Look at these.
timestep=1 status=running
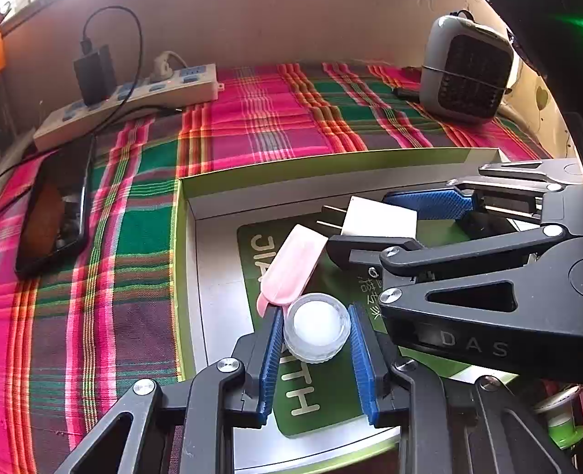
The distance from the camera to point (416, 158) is 17.2cm.
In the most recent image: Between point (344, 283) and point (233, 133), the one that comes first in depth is point (344, 283).
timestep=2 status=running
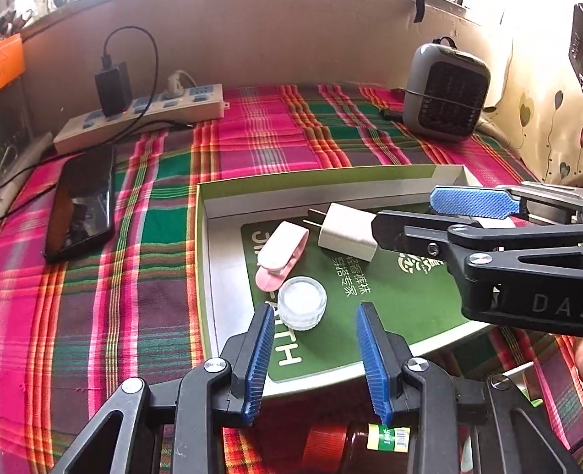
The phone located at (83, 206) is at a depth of 20.7cm.
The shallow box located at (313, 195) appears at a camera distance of 21.8cm.
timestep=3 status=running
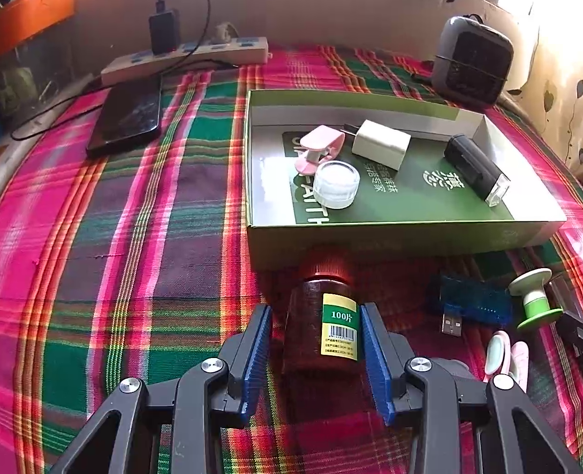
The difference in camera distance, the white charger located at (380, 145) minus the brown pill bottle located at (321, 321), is 9.0cm.
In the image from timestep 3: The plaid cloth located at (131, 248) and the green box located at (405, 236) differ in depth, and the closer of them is the green box.
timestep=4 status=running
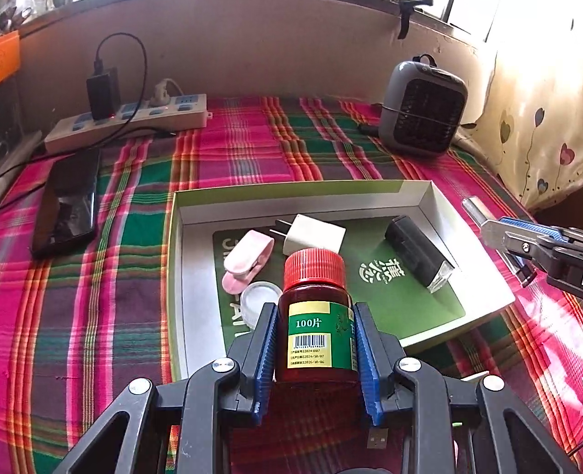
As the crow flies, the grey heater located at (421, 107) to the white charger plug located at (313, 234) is 25.1cm.
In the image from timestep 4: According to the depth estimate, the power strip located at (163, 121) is 32.0cm from the camera.
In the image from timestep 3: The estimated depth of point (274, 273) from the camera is 14.5cm.
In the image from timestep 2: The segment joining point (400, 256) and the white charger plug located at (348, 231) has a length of 4.9cm.
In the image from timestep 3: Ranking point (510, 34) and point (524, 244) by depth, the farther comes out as point (510, 34).
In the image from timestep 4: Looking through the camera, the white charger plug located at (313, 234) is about 20.5cm away.
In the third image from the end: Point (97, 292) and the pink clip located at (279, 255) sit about 13.7cm from each other.
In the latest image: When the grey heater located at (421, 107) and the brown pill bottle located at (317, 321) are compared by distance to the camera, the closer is the brown pill bottle.
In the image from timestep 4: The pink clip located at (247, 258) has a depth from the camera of 17.8cm.
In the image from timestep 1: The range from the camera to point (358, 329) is 9.7cm.
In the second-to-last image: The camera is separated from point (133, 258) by 14.7cm.
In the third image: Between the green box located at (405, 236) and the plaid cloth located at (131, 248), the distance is 15.5cm.
